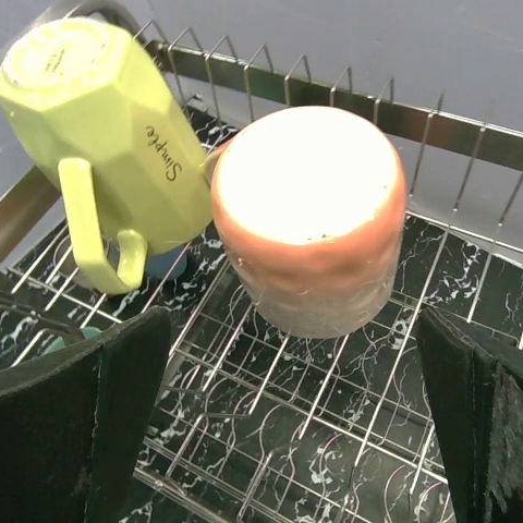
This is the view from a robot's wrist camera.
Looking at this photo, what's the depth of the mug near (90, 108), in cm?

About 18.2 centimeters.

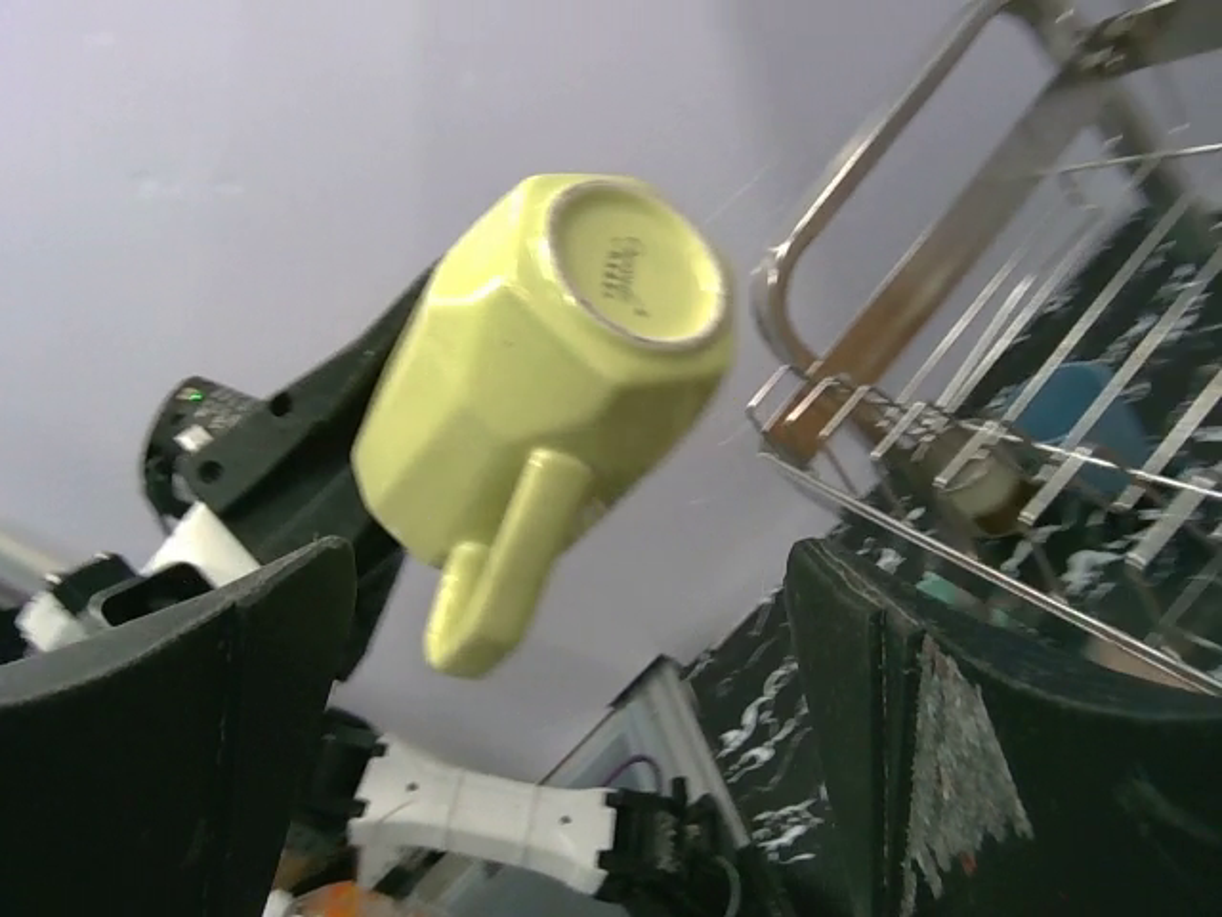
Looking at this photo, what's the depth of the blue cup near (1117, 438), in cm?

About 54.9 centimeters.

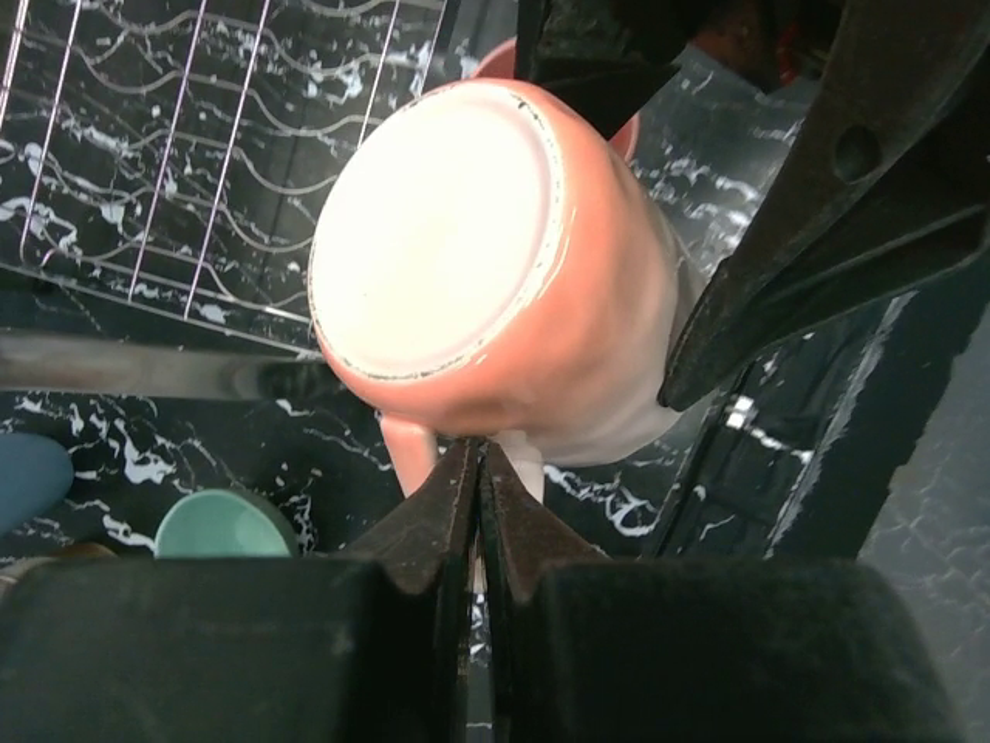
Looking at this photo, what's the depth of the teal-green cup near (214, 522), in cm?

About 41.7 centimeters.

